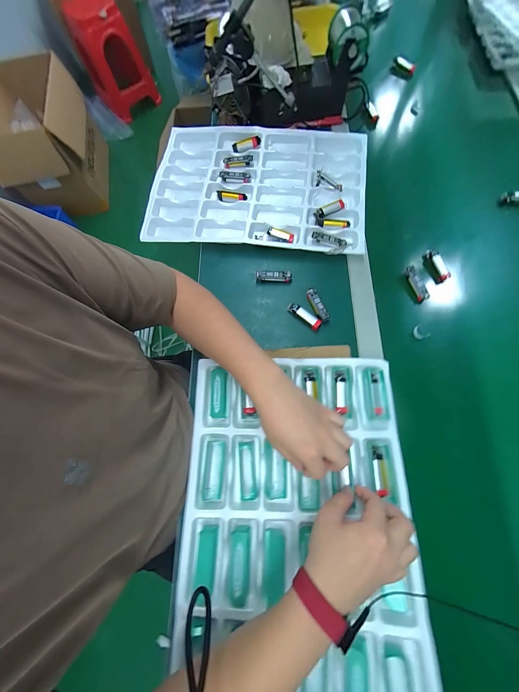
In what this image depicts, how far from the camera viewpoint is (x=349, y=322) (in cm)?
44.1

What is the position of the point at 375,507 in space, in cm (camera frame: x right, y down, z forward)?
(14.1, 19.5, 29.1)

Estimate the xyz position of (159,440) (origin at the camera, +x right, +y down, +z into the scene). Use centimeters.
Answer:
(-13.8, 12.9, 33.0)

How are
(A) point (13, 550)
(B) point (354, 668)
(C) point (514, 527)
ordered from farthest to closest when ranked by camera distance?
1. (C) point (514, 527)
2. (B) point (354, 668)
3. (A) point (13, 550)

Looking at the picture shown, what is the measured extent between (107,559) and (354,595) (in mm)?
254

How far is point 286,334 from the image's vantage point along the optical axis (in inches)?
17.29

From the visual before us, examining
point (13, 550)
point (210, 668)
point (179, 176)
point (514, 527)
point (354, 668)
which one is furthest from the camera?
point (179, 176)

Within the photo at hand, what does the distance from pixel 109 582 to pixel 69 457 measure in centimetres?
15.5

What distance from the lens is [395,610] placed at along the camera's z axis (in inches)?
12.02

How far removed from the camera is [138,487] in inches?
11.48

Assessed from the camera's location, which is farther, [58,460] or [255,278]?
[255,278]

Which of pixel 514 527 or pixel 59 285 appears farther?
pixel 514 527

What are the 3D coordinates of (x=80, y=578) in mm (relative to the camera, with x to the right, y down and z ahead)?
(-159, 206, 213)

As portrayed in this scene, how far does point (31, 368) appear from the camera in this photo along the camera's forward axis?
178mm

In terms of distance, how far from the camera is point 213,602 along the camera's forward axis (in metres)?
0.32

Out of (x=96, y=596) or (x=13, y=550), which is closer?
(x=13, y=550)

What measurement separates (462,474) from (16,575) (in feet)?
2.10

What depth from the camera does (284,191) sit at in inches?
21.01

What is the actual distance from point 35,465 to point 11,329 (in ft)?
0.34

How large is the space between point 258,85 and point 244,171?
6.69 inches

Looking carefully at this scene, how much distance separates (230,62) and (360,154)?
343 millimetres

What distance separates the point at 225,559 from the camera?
0.33 m

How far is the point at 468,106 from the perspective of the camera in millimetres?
778
